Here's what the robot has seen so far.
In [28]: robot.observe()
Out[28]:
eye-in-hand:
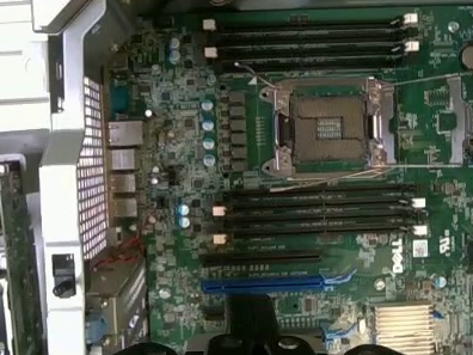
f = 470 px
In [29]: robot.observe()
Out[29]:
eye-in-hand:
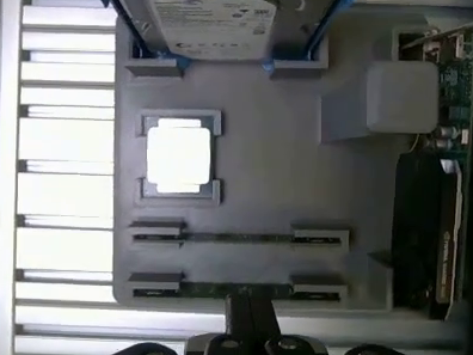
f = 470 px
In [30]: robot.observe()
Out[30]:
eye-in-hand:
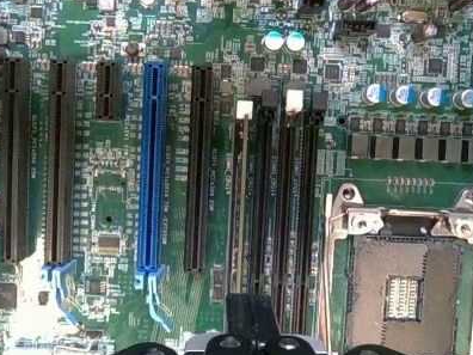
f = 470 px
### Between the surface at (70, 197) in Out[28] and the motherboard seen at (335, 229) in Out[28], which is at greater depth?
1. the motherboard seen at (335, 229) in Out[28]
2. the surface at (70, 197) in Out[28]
1.

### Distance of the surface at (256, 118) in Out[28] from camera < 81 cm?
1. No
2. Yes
2.

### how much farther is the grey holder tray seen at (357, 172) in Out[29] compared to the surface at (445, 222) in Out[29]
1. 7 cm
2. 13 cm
1.

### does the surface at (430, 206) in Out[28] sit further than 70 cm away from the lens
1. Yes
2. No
2.

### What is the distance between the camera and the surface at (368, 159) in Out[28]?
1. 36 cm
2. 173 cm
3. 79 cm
1.

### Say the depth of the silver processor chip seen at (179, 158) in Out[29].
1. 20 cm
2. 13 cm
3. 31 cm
3.

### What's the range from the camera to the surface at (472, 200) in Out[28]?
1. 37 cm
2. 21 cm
1.

